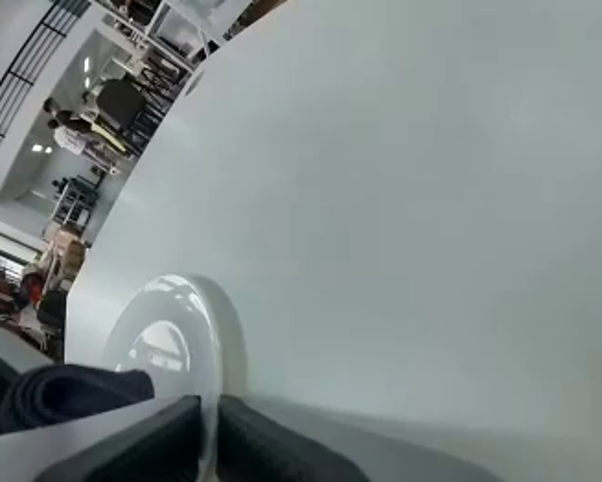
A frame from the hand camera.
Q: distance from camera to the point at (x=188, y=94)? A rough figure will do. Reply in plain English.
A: Somewhere near 45 centimetres.
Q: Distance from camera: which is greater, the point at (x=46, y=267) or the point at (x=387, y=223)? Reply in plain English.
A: The point at (x=46, y=267) is farther.
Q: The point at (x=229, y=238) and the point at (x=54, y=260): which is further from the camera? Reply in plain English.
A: the point at (x=54, y=260)
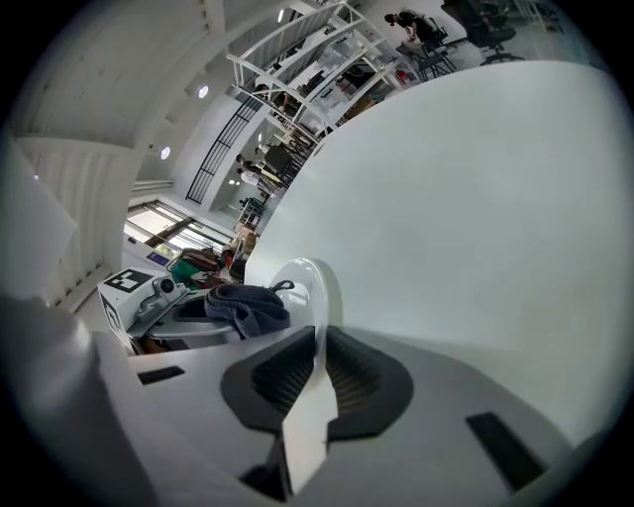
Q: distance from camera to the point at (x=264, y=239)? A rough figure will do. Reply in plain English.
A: Somewhere near 49 centimetres.
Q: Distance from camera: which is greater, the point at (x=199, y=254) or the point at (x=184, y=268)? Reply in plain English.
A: The point at (x=199, y=254) is farther.
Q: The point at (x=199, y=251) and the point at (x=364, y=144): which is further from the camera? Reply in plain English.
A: the point at (x=199, y=251)
